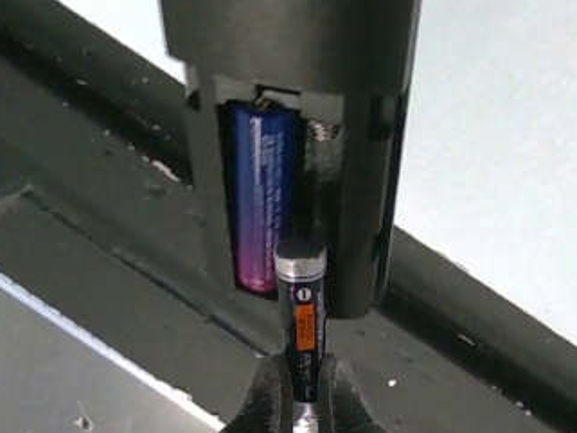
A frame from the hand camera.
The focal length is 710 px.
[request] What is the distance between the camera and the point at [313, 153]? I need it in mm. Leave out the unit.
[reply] 122
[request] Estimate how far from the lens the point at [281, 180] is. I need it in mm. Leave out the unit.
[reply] 124
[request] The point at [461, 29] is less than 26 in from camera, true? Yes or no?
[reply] yes
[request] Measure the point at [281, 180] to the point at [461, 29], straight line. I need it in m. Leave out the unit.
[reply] 0.181
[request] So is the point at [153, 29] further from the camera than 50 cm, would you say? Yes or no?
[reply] no
